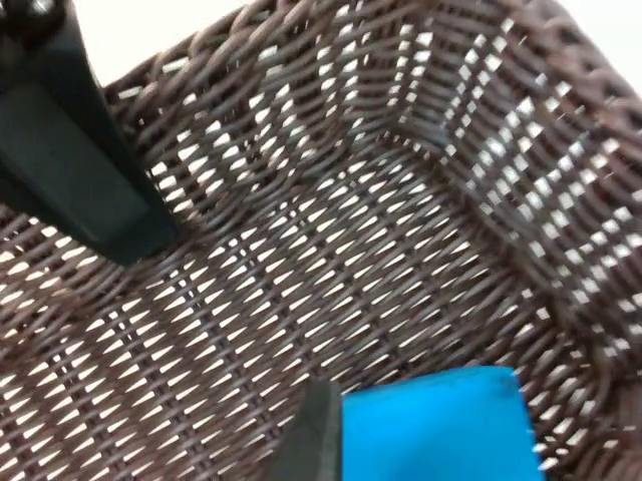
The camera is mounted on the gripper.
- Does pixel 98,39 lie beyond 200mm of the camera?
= yes
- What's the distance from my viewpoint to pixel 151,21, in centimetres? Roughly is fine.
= 43
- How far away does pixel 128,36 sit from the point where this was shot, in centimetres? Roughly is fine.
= 43
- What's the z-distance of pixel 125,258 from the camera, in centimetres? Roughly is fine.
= 20
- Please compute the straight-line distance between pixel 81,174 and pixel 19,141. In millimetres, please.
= 19
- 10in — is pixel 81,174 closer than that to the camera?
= yes
